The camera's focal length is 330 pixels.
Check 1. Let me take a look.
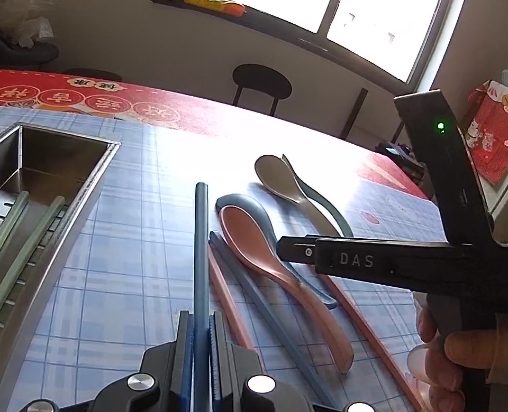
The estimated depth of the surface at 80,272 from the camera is 0.172 meters.
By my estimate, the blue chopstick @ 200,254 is 0.132 meters from the camera.
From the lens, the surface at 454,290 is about 0.124 meters away.
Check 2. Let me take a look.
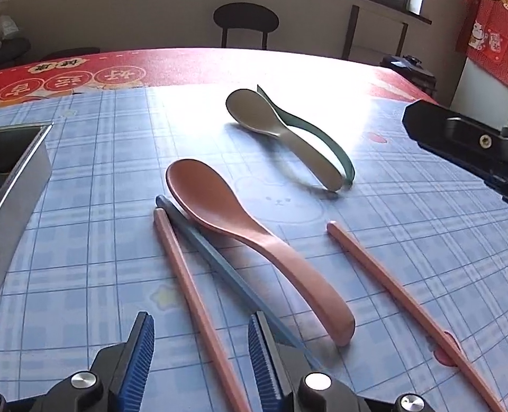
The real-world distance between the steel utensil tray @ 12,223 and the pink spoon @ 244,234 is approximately 0.134 meters.
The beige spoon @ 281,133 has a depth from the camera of 0.273 meters.
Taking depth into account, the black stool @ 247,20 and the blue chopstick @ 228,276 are 1.193 meters apart.
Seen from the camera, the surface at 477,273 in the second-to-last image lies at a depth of 0.121 meters.
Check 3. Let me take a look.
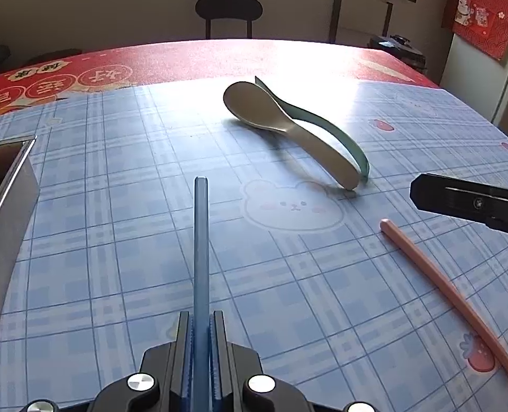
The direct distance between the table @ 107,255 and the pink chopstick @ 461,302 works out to 0.206 meters.
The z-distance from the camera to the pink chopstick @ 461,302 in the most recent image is 0.160 meters.
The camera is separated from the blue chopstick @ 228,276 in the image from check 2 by 0.166 meters.
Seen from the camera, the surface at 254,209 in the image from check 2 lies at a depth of 0.218 meters.
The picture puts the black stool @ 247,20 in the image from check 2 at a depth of 1.099 meters.
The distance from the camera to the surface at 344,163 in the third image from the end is 0.586 meters.
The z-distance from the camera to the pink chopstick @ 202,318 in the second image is 0.144 meters.
